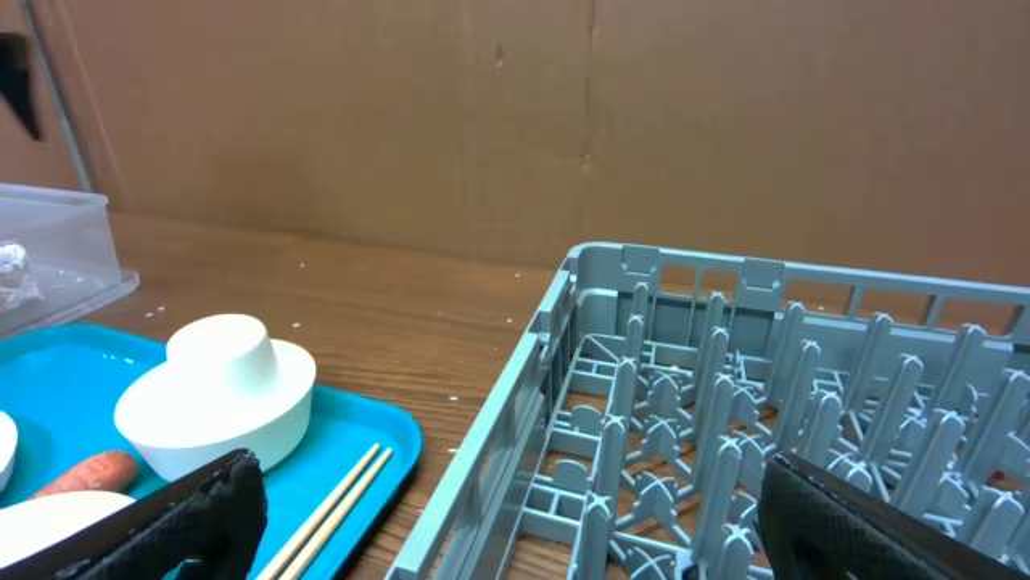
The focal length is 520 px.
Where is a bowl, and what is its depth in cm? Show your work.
Location: (219, 401)
Edges: (167, 357), (283, 456)
Size in pixels = sqrt((283 - 167)^2 + (456 - 357)^2) = 153 px
Actual size: about 9.5 cm
Distance = focal length * actual size / size in pixels = 520 * 9.5 / 153 = 32.3 cm
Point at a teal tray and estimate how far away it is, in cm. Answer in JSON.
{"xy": [70, 364], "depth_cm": 45.1}
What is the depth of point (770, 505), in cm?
9.2
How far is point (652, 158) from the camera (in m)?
0.556
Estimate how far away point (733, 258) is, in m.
0.400
